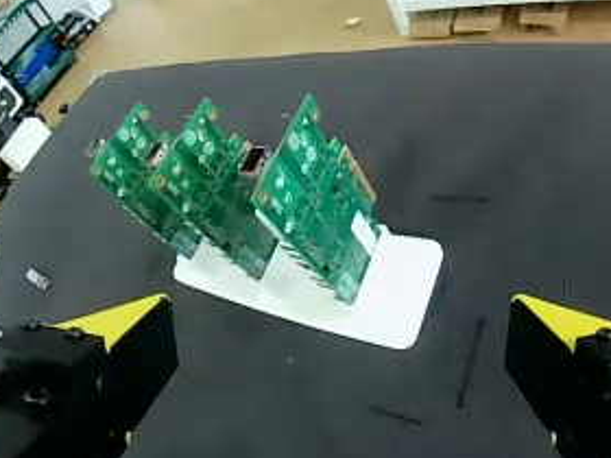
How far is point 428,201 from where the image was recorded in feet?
1.089

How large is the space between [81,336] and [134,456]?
0.312 m

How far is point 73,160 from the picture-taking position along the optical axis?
2.136ft

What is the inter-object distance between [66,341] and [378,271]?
0.849ft

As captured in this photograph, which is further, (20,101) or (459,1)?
(20,101)

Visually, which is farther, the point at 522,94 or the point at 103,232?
the point at 103,232

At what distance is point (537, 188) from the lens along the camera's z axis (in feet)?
0.961

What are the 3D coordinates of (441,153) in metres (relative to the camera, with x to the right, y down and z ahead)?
(0.107, -0.058, 0.350)

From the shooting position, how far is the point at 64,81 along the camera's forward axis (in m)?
3.181

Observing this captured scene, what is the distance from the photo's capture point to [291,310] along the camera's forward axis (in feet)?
1.087

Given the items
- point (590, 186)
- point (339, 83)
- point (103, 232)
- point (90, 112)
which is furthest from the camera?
point (90, 112)

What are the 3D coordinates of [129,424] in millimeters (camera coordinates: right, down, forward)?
(-37, 42, 85)

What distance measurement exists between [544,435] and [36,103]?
12.637ft

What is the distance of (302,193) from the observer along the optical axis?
227mm

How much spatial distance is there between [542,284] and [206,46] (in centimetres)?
243.4

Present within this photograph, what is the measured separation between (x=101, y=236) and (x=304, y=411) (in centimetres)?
33.3

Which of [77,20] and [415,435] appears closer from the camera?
[415,435]

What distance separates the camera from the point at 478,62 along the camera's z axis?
384mm

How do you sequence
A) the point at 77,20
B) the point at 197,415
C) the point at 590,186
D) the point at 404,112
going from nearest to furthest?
the point at 590,186
the point at 197,415
the point at 404,112
the point at 77,20

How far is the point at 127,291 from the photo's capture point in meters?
0.431

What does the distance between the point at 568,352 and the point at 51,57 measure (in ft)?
13.286

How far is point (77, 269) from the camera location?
1.610 ft

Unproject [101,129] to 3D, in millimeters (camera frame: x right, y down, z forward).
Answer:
(-324, -142, 664)
